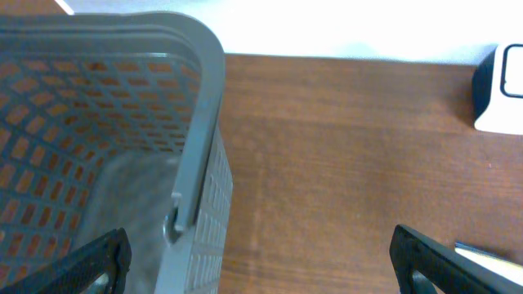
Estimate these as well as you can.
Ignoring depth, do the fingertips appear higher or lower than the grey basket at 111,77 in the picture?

lower

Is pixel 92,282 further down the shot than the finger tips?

yes

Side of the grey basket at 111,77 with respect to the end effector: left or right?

left

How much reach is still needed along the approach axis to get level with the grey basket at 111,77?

0.249 metres

